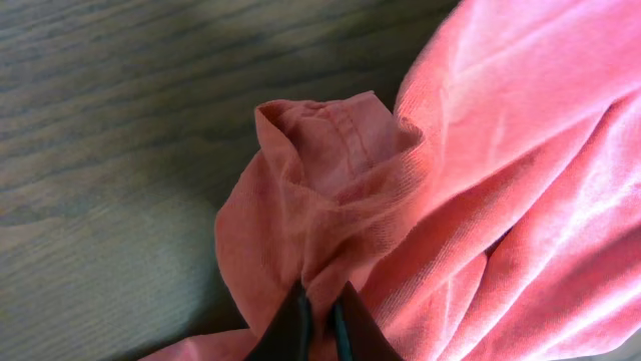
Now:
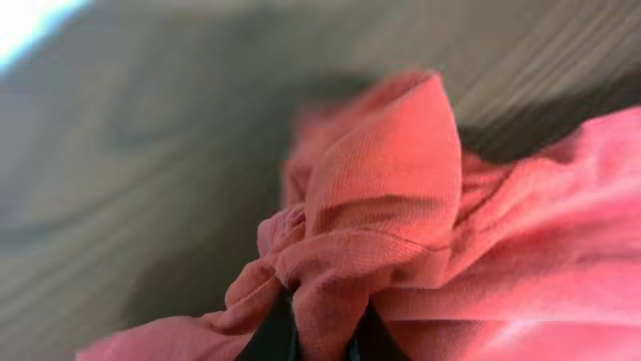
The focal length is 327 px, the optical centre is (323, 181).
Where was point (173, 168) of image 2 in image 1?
out of view
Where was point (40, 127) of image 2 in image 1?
out of view
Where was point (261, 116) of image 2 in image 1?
out of view
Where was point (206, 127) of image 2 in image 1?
out of view
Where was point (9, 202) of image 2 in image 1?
out of view
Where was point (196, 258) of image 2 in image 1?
out of view
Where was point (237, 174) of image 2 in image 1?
out of view
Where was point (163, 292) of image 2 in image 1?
out of view
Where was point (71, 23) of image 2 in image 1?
out of view
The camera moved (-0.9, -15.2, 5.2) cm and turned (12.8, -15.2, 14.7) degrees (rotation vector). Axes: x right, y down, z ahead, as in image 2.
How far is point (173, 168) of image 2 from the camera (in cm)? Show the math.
Match in image 1: out of view, so can't triangulate
Depth by eye ≈ 19.0 cm
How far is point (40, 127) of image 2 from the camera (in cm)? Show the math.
Match in image 1: out of view, so can't triangulate
Depth by eye ≈ 21.1 cm
